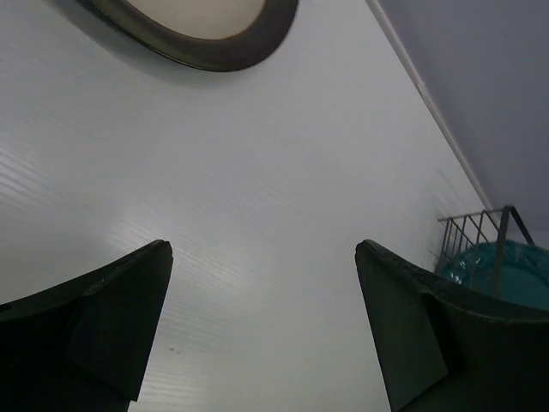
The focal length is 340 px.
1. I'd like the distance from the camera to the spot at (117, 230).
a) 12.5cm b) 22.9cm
b
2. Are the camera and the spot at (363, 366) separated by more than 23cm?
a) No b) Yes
b
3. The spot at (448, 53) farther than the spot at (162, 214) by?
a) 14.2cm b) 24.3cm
b
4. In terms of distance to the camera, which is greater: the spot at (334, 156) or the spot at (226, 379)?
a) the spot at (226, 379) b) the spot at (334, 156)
b
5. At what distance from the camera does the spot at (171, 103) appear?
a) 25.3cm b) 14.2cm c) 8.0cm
a
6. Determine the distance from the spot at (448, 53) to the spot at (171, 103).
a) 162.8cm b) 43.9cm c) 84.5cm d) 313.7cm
b
